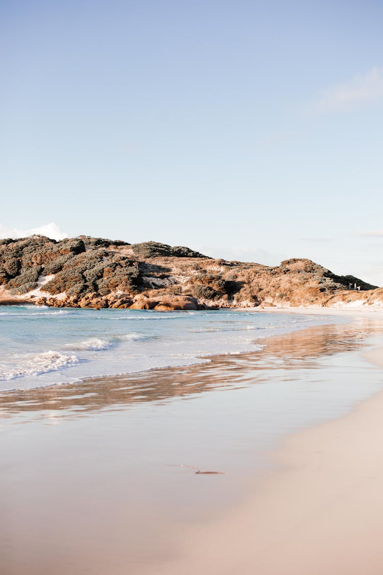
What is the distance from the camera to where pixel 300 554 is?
7.85 feet

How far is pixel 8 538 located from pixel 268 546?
55.6 inches

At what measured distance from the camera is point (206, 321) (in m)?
30.3

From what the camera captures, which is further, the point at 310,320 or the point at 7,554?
the point at 310,320

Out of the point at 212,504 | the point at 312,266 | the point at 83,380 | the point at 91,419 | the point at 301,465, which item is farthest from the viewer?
the point at 312,266

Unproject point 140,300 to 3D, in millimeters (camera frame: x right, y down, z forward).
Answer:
(-5630, 1471, 52031)

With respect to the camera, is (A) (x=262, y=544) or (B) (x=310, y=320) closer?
(A) (x=262, y=544)

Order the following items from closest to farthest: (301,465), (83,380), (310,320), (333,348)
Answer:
1. (301,465)
2. (83,380)
3. (333,348)
4. (310,320)

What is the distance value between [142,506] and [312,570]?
3.73ft

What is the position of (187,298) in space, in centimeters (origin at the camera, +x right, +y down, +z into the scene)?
(-47, 123, 5134)

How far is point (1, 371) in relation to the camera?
350 inches

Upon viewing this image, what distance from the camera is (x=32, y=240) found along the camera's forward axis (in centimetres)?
7375

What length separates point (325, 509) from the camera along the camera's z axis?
2871 mm

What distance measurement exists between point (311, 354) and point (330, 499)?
9415 mm

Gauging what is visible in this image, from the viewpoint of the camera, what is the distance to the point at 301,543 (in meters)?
2.49

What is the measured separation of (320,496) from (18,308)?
1946 inches

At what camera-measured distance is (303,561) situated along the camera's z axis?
2336 mm

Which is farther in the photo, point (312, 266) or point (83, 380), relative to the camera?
point (312, 266)

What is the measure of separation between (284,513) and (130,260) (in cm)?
6212

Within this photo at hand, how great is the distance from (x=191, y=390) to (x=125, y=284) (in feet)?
169

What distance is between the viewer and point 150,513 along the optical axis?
9.46 ft

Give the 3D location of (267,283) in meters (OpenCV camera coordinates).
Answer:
(10.13, -0.48, 62.72)

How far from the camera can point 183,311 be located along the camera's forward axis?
48938 millimetres
